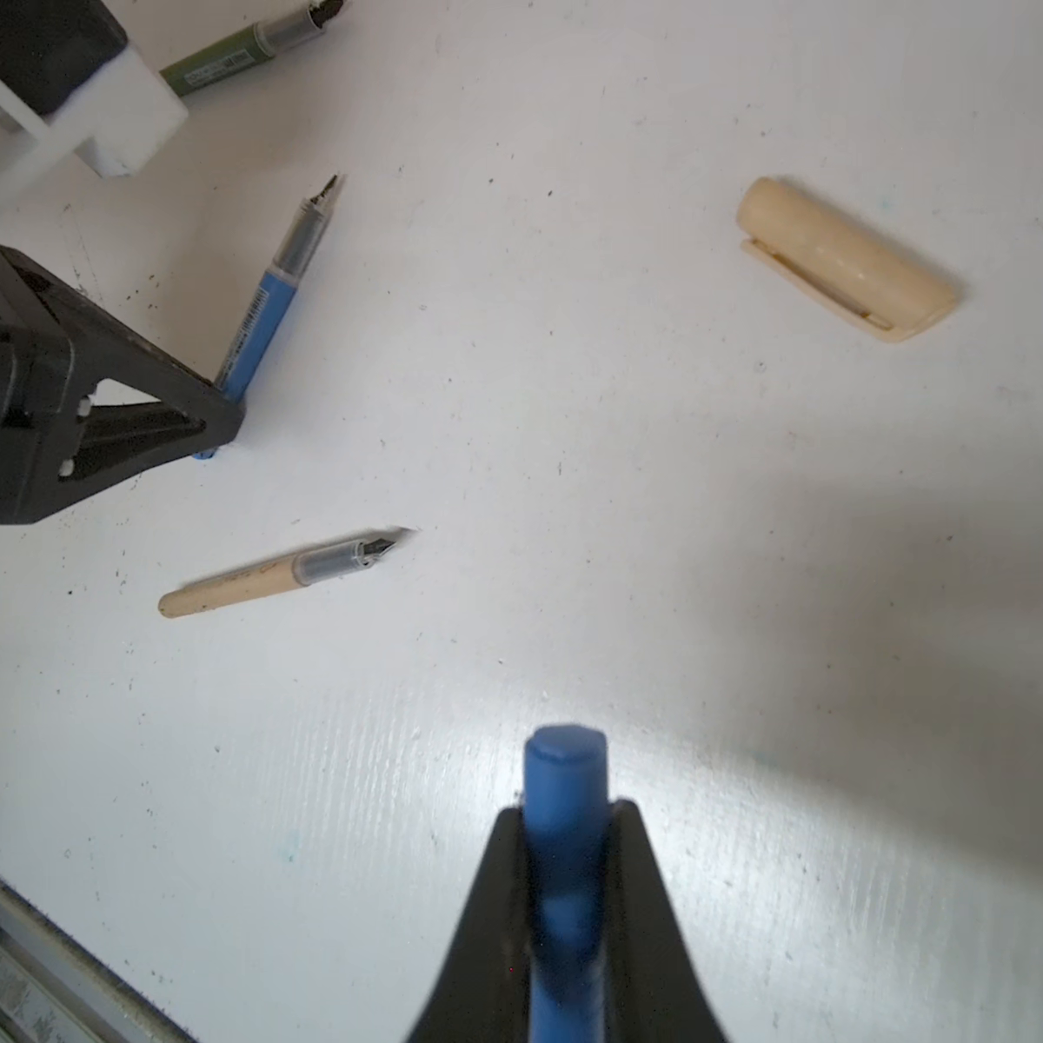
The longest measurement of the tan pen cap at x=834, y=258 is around 0.056m.
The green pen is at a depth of 0.249m.
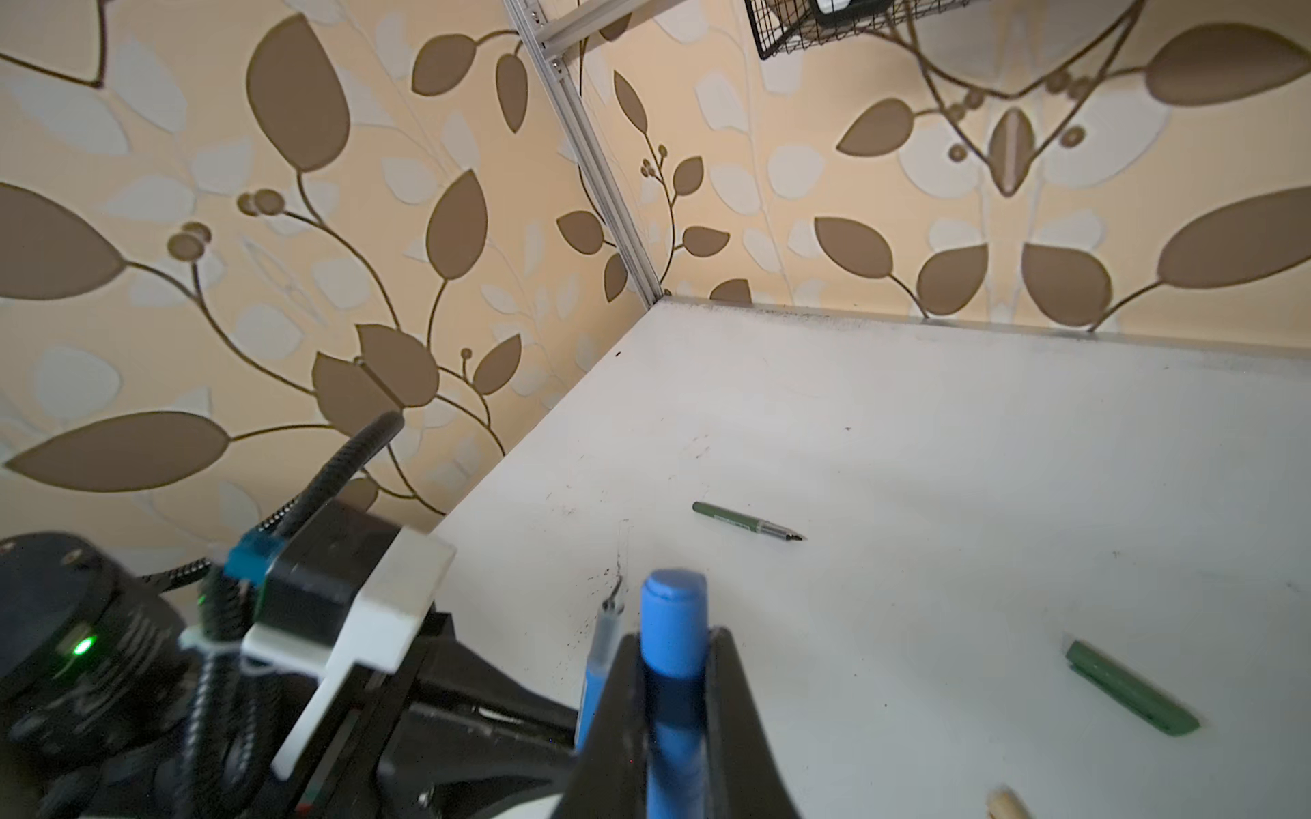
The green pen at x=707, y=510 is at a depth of 0.486m.
